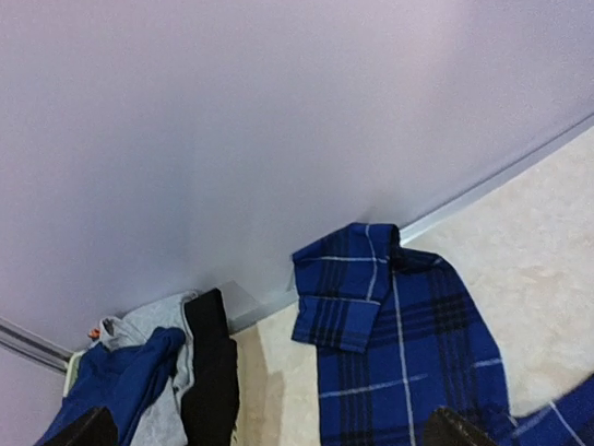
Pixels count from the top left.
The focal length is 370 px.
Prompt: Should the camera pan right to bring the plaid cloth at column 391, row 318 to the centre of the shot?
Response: yes

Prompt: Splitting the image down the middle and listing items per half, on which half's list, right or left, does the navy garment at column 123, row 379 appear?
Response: left

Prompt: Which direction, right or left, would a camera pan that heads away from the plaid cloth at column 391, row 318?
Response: left

